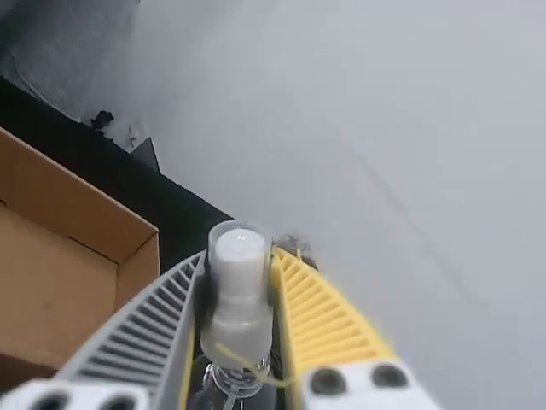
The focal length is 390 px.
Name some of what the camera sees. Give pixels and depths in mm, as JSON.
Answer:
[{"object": "box", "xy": [51, 201], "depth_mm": 301}]

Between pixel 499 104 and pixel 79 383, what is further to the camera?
pixel 499 104

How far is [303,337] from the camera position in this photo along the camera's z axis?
0.301 ft

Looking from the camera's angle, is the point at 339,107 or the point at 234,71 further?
the point at 234,71

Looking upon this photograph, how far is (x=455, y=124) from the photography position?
610mm

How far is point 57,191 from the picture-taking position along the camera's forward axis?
29.8 centimetres

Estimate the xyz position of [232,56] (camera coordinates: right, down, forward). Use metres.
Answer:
(-0.076, -0.335, 0.906)

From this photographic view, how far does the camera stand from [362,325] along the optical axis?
92 millimetres

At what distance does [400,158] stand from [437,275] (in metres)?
0.196

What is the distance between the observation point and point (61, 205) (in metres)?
0.305

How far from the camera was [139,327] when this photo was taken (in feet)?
0.300

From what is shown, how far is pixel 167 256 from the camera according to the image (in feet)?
1.410

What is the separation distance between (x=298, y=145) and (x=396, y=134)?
0.619 feet

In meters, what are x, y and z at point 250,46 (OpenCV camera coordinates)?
(-0.033, -0.349, 0.881)

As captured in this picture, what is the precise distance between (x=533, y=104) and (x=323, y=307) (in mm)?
611

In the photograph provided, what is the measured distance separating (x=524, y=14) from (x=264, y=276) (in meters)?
0.679

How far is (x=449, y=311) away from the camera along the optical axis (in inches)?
22.45
